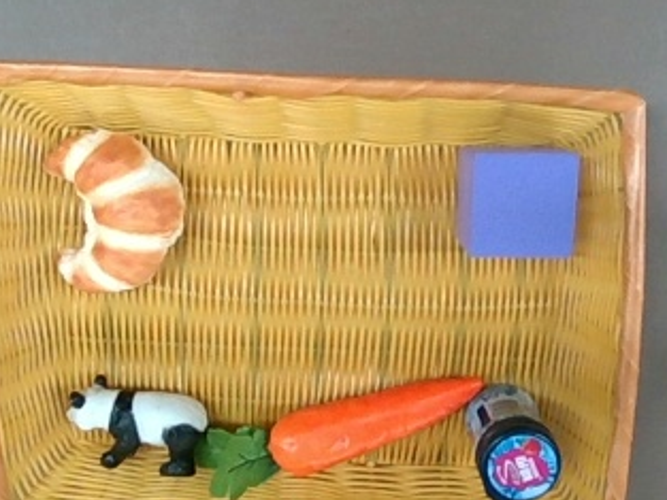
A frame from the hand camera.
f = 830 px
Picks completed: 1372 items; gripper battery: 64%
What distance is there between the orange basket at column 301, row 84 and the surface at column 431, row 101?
7.4 cm.

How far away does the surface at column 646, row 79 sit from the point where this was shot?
52.1 cm.

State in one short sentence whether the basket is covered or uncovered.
The basket is uncovered.

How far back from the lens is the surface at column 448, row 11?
51.9 cm.

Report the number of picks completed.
1372 items

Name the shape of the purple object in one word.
Cube

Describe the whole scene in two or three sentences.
A yellow woven basket with an orange-brown rim sits on a plain grey surface. Inside it are a croissant, a purple block, a black and white panda figure, an orange carrot with green leaves, and a small container with a dark, colourfully labelled lid.

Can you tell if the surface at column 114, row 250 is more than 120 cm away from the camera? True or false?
False.

